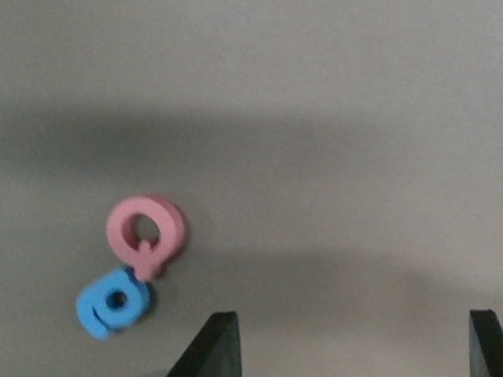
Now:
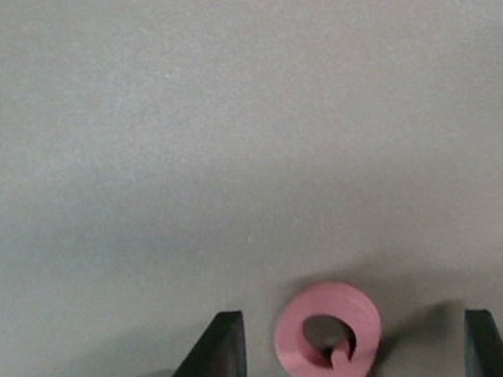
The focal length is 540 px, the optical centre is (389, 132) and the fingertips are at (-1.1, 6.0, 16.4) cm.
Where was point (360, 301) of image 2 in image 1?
[172, 216]
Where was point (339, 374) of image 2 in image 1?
[140, 257]
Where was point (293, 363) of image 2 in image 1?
[114, 238]
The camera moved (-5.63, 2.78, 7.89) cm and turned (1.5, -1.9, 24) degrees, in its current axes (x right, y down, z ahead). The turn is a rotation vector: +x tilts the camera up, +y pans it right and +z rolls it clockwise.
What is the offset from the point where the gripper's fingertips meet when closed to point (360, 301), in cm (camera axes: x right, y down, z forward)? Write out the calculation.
Same point in image 1: (172, 216)
Lens distortion: small
Without the rotation = (172, 216) rotated by (-1.5, 1.9, -24) degrees = (246, 306)
Parallax in x = 246 - 360 = -114 px
Pixels from centre = 246 - 389 = -143 px
Depth = (focal length × move right - pixels from centre × move ahead) / parallax = (540 × (-5.63) - (-143) × 7.89) / (-114) = (-3040.2 - (-1128.27)) / (-114) = -1911.93 / (-114) = 16.8 cm
Right of the camera = (x - centre x) × depth / focal length = (360 - 389) × 16.8 / 540 = -0.9 cm
Down from the camera = (y - centre y) × depth / focal length = (301 - 132) × 16.8 / 540 = 5.3 cm
Offset = (right, down, depth) - fingertips = (-0.9, 5.3, 16.8) - (-1.1, 6.0, 16.4) = (0.2, -0.7, 0.4) cm
If I closed now, would that point be between the fingertips? yes
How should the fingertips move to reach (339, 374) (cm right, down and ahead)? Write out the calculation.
Same point in image 1: (140, 257)
Lens distortion: small
Without the rotation = (140, 257) rotated by (-1.5, 1.9, -24) degrees = (233, 357)
Parallax in x = 233 - 339 = -106 px
Pixels from centre = 233 - 389 = -156 px
Depth = (focal length × move right - pixels from centre × move ahead) / parallax = (540 × (-5.63) - (-156) × 7.89) / (-106) = (-3040.2 - (-1230.84)) / (-106) = -1809.36 / (-106) = 17.1 cm
Right of the camera = (x - centre x) × depth / focal length = (339 - 389) × 17.1 / 540 = -1.6 cm
Down from the camera = (y - centre y) × depth / focal length = (374 - 132) × 17.1 / 540 = 7.7 cm
Offset = (right, down, depth) - fingertips = (-1.6, 7.7, 17.1) - (-1.1, 6.0, 16.4) = (-0.5, 1.7, 0.7) cm
If I closed now, would that point be between the fingertips? no
